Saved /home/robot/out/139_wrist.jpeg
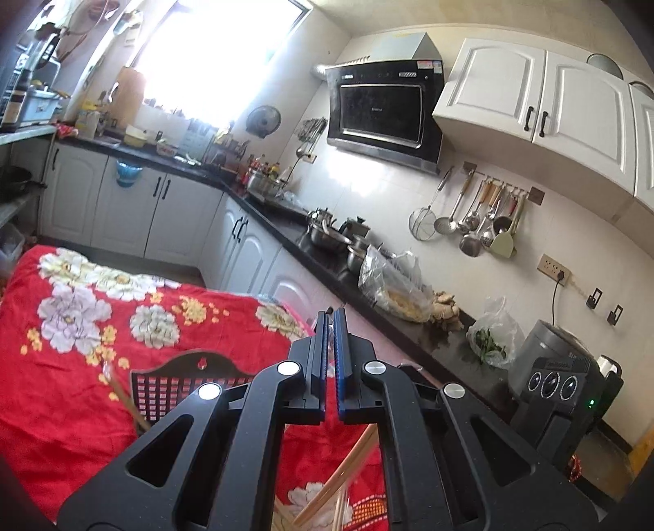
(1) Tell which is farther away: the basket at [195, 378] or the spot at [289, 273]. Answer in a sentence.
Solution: Looking at the basket at [195, 378] and the spot at [289, 273], the one further back is the spot at [289, 273].
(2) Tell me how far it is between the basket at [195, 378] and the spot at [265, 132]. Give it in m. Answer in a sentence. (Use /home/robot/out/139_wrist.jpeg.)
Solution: The basket at [195, 378] and the spot at [265, 132] sit about 2.153 m from each other.
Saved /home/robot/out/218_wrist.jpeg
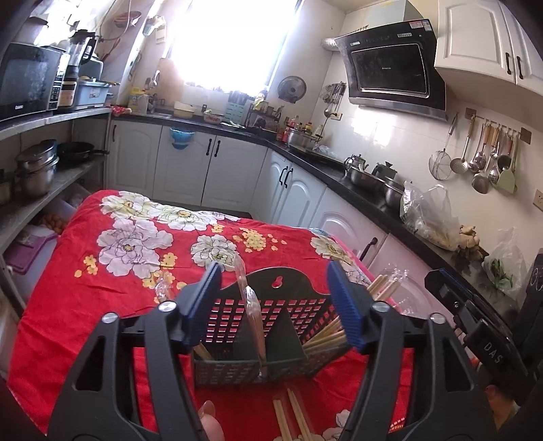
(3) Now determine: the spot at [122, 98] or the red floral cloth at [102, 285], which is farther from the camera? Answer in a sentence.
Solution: Of the two, the spot at [122, 98] and the red floral cloth at [102, 285], the farther is the spot at [122, 98].
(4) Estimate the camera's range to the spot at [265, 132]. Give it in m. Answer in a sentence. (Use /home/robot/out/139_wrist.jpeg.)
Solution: Along the camera's viewing axis, the spot at [265, 132] is 1.950 m out.
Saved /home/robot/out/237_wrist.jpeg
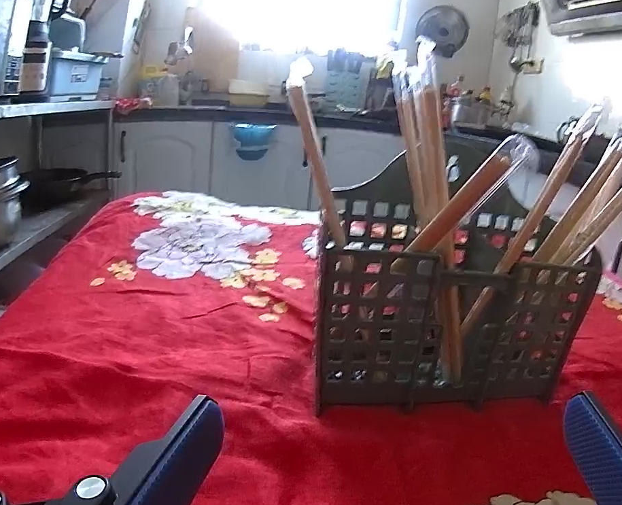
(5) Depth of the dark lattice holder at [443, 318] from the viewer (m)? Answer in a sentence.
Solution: The dark lattice holder at [443, 318] has a depth from the camera of 0.230 m.
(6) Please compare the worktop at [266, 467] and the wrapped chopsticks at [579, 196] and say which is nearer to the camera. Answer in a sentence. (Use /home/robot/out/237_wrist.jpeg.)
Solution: When the worktop at [266, 467] and the wrapped chopsticks at [579, 196] are compared by distance to the camera, the closer is the worktop.
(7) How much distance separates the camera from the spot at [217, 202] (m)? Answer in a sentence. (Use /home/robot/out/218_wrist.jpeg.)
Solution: Looking through the camera, the spot at [217, 202] is about 1.674 m away.
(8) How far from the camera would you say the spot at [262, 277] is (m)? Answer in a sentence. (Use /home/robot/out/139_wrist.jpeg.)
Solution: Along the camera's viewing axis, the spot at [262, 277] is 1.046 m out.
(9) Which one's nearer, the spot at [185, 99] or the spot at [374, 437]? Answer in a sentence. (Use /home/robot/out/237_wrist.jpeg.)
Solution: Looking at the spot at [185, 99] and the spot at [374, 437], the camera sits closer to the spot at [374, 437].
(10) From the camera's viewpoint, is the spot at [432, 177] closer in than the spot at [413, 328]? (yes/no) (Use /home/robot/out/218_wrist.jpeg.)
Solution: No
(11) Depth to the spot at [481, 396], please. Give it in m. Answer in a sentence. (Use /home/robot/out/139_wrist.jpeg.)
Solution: From the lens, the spot at [481, 396] is about 0.399 m away.
